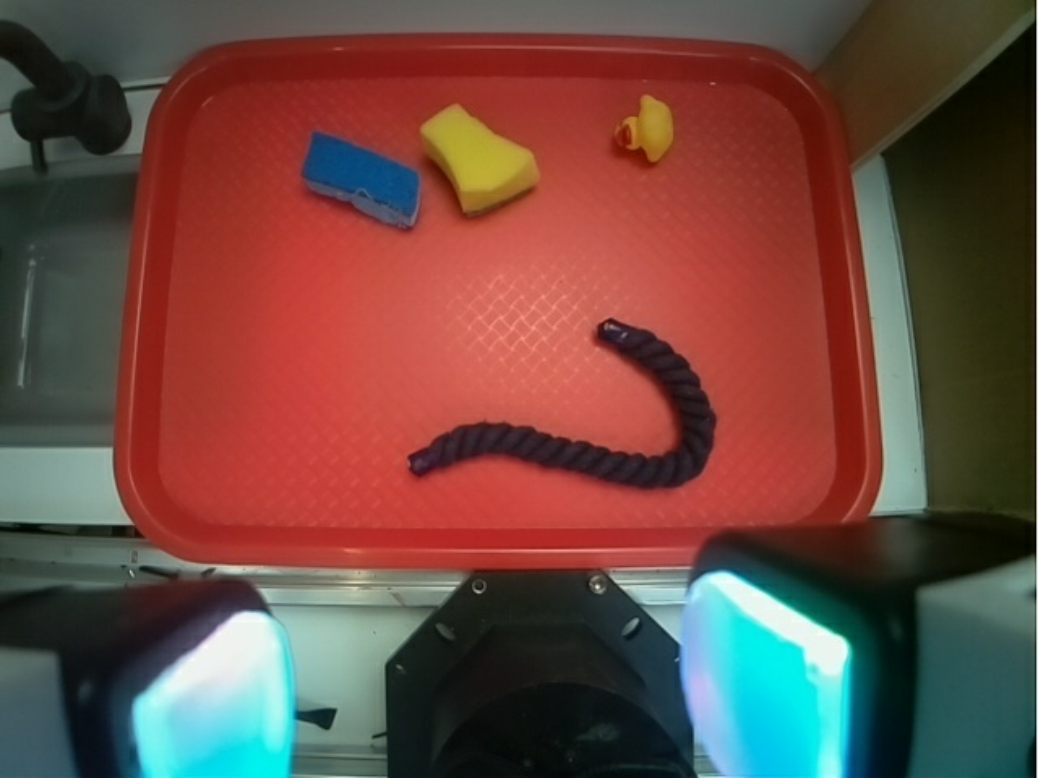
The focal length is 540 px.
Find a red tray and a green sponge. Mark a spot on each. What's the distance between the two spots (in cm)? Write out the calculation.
Red tray: at (179, 406), depth: about 28.8 cm
Green sponge: at (477, 159), depth: about 27.1 cm
Offset across the image: about 20.8 cm
Depth offset = 28.8 - 27.1 = 1.7 cm
Total distance = sqrt(offset across the image^2 + depth offset^2) = sqrt(20.8^2 + 1.7^2) = 20.9 cm
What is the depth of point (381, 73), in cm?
30.8
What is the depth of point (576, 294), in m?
0.295
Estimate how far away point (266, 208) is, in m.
0.300
